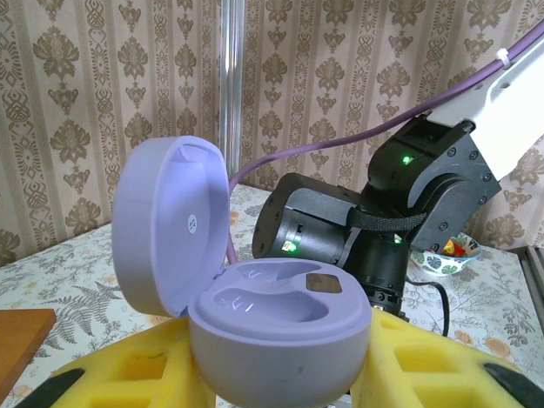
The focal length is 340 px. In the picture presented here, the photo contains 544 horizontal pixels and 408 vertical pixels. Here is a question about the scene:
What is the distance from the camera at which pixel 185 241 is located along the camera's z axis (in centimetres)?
8.7

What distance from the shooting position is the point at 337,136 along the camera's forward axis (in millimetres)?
800

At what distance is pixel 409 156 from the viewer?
24.5 centimetres

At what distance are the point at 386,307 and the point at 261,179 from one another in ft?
2.344

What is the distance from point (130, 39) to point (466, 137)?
1.999 feet

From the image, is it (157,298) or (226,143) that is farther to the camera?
(226,143)

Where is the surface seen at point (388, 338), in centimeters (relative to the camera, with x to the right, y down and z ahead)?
(2.4, 2.8, 6.9)

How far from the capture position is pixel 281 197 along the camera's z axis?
0.242 meters

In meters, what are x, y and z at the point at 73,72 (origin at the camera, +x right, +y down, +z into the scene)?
(-0.317, -0.210, 0.541)

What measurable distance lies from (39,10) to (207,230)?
0.562 m

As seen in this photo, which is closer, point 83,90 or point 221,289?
point 221,289

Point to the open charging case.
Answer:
(273, 331)

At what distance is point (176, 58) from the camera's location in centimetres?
72.1

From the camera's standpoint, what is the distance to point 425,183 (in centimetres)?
22.6

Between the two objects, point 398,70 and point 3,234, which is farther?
point 398,70

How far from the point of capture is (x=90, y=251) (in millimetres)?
548

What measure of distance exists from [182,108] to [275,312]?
0.768 metres

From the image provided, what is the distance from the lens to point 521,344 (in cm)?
41.9
